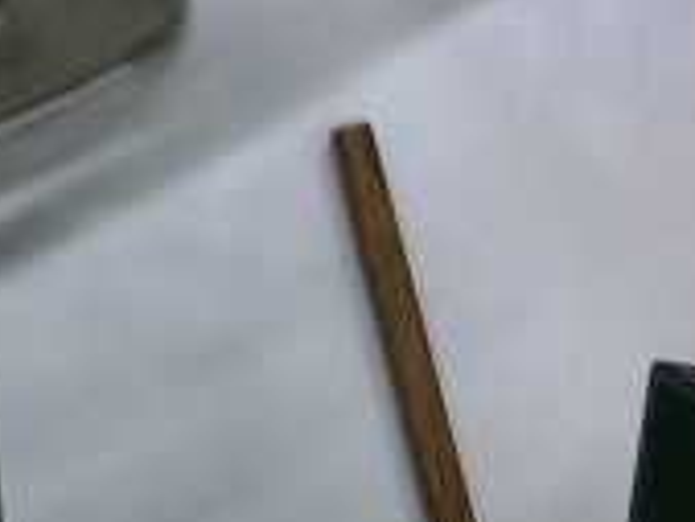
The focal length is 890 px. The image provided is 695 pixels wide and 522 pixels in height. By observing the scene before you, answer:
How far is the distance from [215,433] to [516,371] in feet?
0.172

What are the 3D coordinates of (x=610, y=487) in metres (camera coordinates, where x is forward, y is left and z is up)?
(0.153, -0.044, -0.038)

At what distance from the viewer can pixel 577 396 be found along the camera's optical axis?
0.156m

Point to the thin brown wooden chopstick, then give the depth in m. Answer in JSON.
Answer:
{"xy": [433, 466], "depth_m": 0.147}

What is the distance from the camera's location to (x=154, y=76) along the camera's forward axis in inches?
6.17

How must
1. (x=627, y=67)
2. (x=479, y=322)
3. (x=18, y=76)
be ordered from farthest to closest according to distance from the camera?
(x=627, y=67), (x=479, y=322), (x=18, y=76)

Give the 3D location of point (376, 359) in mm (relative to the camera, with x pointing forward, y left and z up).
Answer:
(151, -4, -17)

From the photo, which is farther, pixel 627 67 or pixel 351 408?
pixel 627 67

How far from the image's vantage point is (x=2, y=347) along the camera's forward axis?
0.138 meters

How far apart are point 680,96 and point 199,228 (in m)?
0.093

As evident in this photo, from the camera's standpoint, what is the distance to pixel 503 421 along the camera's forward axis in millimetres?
152

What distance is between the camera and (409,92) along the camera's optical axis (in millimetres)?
166

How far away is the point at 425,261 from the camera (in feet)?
0.516

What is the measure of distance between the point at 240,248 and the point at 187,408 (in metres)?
0.029

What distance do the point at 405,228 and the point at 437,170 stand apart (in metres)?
0.013

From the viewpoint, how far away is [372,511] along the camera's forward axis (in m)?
0.143

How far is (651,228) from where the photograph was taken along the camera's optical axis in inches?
6.61

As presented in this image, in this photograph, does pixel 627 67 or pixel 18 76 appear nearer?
pixel 18 76
